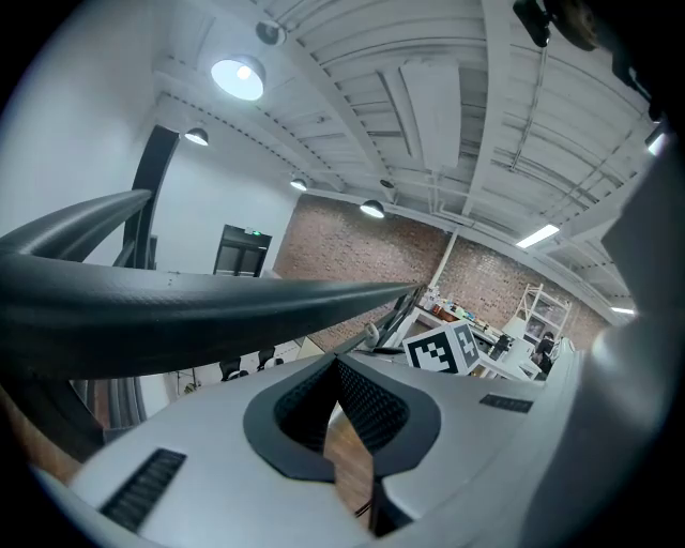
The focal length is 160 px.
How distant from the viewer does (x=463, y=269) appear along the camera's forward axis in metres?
3.292

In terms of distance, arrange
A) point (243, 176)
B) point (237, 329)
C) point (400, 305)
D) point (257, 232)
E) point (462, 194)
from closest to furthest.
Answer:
point (237, 329)
point (400, 305)
point (462, 194)
point (243, 176)
point (257, 232)

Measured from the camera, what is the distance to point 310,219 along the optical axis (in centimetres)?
592.9

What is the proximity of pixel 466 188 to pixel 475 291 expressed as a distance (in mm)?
2308

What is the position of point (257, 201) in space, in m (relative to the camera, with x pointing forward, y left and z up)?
(4.955, 2.782, 2.315)

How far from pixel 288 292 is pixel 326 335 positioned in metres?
5.468

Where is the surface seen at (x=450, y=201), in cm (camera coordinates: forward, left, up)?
(325.0, -266.0, 161.8)

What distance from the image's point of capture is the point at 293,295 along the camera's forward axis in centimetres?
17.4

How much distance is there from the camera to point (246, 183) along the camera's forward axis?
4.356 m

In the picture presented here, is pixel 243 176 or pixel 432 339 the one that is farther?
pixel 243 176

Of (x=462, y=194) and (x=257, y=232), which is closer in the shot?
(x=462, y=194)

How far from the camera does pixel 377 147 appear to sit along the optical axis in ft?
8.705

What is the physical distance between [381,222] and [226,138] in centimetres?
513.5

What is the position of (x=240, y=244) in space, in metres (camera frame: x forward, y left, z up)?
(5.190, 3.497, 0.878)

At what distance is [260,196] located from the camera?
4935 mm

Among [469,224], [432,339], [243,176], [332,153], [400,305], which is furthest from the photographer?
[243,176]

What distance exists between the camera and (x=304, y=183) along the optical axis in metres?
4.429

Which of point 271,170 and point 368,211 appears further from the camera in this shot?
point 271,170

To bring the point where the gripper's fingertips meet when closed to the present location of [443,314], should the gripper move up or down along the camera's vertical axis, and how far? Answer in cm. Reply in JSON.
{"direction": "down", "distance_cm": 48.0}

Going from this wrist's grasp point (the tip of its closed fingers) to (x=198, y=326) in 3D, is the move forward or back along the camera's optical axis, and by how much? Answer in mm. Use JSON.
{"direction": "back", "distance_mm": 21}

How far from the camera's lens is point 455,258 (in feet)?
11.200

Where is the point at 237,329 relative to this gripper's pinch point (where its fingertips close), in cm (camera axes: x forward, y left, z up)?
(0.7, 9.3, 0.3)

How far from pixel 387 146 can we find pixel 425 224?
230.2cm

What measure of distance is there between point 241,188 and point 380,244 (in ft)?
15.225

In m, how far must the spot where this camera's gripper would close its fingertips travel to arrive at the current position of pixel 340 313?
0.166

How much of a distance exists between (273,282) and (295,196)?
682.1 centimetres

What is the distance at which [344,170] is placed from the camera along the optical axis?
4.307 m
